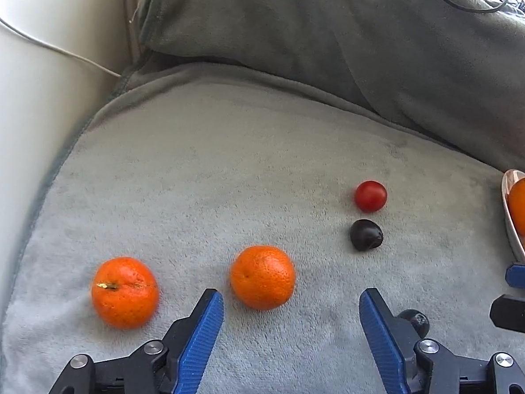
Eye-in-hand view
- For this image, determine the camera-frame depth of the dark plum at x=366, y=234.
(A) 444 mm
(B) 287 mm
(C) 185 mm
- C
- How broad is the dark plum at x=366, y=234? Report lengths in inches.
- 0.9 in
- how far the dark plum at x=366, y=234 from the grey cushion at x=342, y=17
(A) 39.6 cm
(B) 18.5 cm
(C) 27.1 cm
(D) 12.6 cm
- B
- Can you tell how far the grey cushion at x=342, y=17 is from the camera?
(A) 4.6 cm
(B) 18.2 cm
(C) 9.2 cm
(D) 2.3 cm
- B
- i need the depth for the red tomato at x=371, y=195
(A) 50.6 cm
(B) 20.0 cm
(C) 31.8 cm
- B
